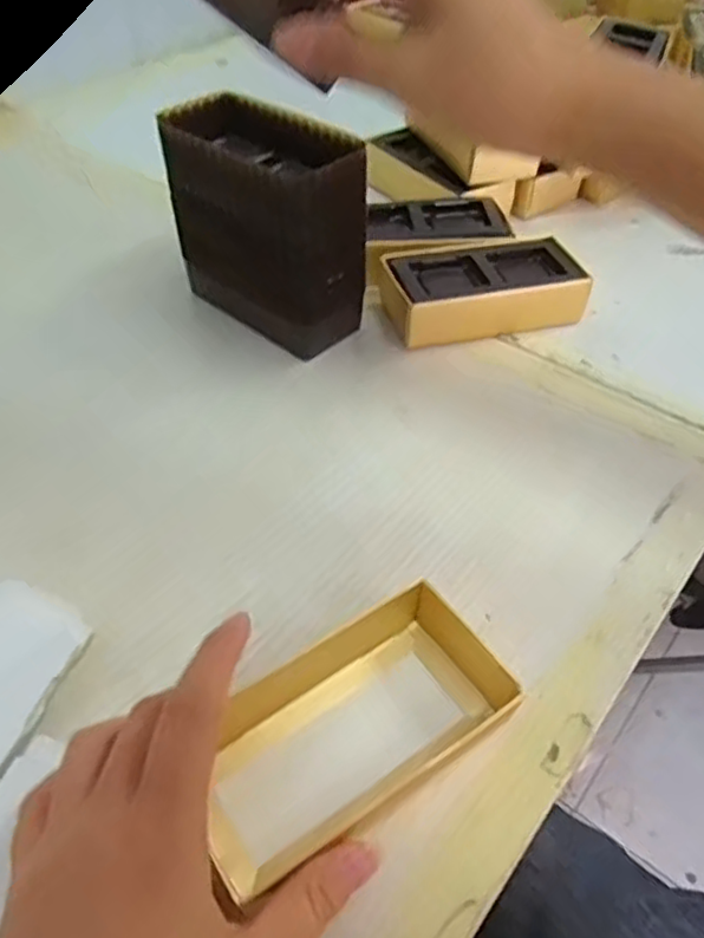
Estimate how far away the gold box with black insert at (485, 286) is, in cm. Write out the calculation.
Edge pixels: (381, 305), (589, 275)
Actual size ≈ 12.7 cm
Size in the image = √((589 - 381)² + (305 - 275)²) = 210 px
Focal length ≈ 730 px
Depth = focal length · actual size / size in the image = 730 · 12.7 / 210 = 44.1 cm
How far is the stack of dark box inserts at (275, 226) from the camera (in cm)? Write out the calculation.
Edge pixels: (277, 107), (277, 346)
Actual size ≈ 13.6 cm
Size in the image = 346 - 107 = 239 px
Depth = focal length · actual size / size in the image = 730 · 13.6 / 239 = 41.5 cm
